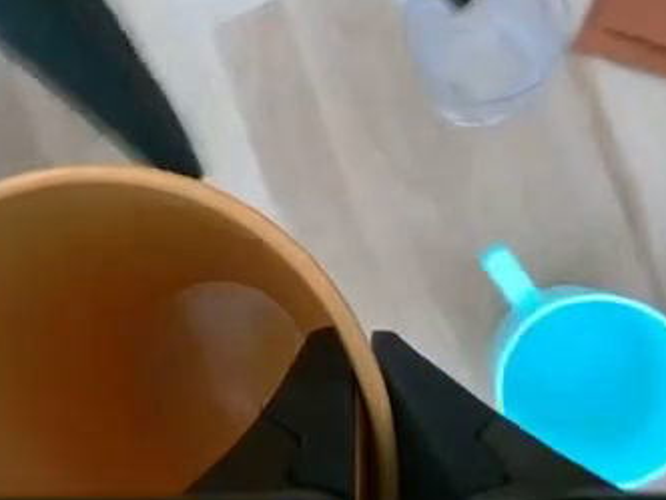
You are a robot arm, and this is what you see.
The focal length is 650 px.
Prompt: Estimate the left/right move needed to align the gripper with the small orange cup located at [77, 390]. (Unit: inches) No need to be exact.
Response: left 2 inches

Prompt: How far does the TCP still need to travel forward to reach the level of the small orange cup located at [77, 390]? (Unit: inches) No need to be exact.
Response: 1 inch

